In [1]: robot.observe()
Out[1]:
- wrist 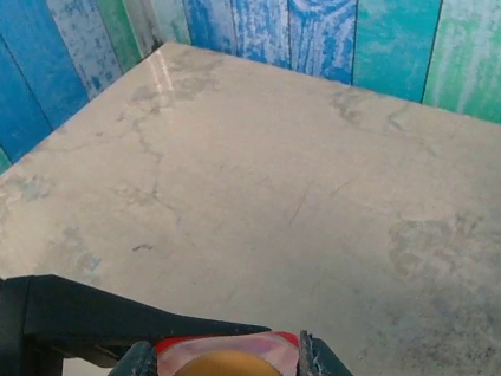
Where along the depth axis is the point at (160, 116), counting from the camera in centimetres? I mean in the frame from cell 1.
It's about 63.0 cm away.

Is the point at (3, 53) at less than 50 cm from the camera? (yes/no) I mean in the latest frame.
no

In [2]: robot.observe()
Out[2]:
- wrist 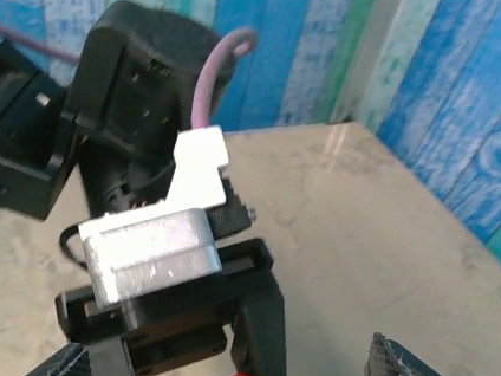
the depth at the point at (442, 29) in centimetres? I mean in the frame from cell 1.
Estimated at 52.6 cm.

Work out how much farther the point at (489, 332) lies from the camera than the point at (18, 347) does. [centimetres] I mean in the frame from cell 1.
24.5 cm behind.

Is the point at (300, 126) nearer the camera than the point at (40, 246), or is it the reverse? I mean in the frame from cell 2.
The point at (40, 246), by the look of it.

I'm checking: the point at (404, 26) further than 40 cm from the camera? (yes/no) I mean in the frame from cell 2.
yes

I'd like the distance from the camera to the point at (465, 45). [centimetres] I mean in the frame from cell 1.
Around 52.2 cm.

